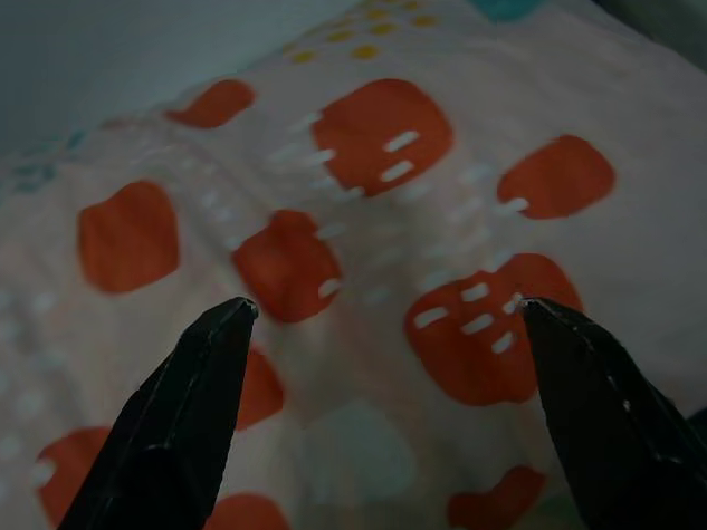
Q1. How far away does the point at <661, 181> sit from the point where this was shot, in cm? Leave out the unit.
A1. 24.1

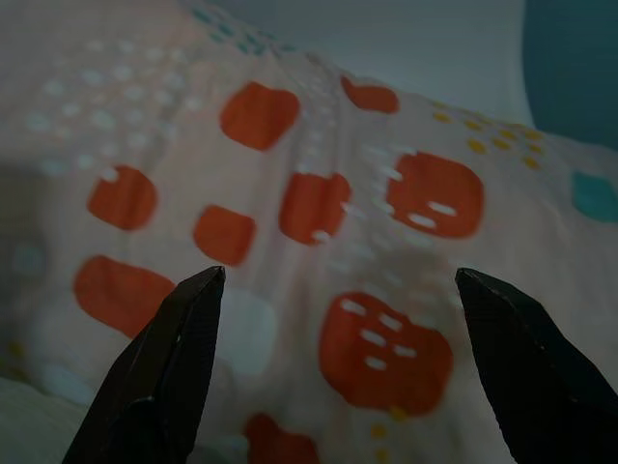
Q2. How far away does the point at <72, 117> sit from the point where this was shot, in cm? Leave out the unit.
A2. 28.7

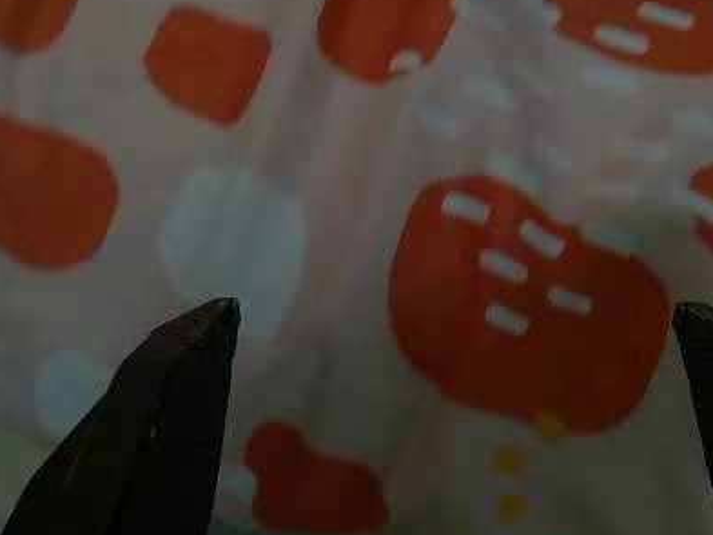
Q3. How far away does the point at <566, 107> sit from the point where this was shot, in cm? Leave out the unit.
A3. 22.4

